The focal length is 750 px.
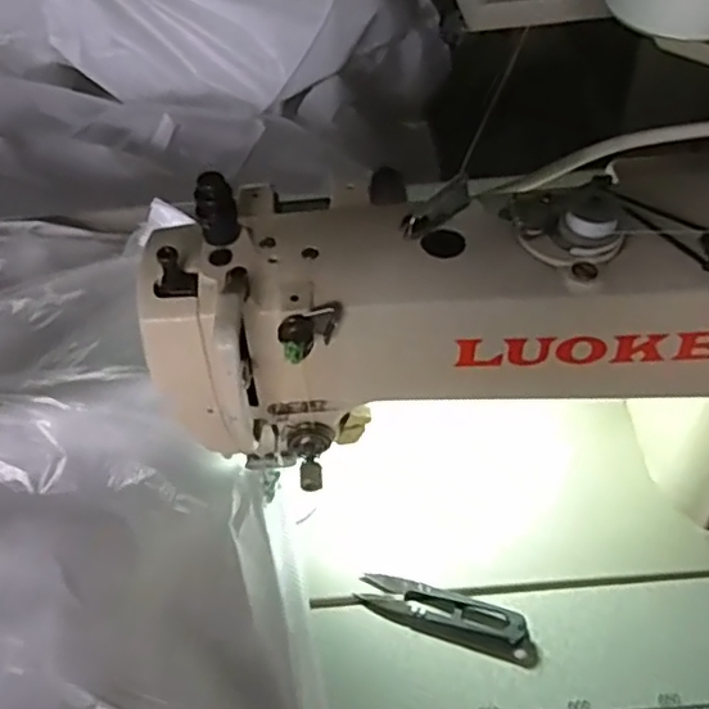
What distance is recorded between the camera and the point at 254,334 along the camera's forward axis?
1.163 feet

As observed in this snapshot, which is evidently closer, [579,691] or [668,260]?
[668,260]

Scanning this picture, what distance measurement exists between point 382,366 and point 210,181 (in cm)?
12.2

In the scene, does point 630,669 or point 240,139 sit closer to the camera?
point 630,669

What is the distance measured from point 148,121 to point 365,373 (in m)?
0.804

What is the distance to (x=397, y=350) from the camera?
1.206 ft

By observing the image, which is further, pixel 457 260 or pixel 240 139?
pixel 240 139

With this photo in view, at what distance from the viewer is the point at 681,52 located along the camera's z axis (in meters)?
0.780

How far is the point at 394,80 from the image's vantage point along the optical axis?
1.645 meters

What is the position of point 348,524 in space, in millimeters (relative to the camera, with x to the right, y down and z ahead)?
(-4, 117, 524)

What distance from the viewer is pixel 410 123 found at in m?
1.800

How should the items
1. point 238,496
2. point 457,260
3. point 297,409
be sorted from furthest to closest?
1. point 238,496
2. point 297,409
3. point 457,260

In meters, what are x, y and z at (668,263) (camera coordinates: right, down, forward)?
(0.144, -0.042, 0.350)

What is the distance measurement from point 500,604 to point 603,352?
195 mm

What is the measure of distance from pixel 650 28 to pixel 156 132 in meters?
0.644

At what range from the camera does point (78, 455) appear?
47.4 centimetres

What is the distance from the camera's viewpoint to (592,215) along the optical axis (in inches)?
13.83

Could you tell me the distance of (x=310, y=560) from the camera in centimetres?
49.6

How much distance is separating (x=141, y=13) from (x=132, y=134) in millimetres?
332

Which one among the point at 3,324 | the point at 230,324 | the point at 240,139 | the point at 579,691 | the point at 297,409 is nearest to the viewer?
the point at 230,324

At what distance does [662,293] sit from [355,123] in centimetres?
107.8

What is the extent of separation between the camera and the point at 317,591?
483mm

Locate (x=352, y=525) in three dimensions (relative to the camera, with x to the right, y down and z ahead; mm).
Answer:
(-2, 118, 523)
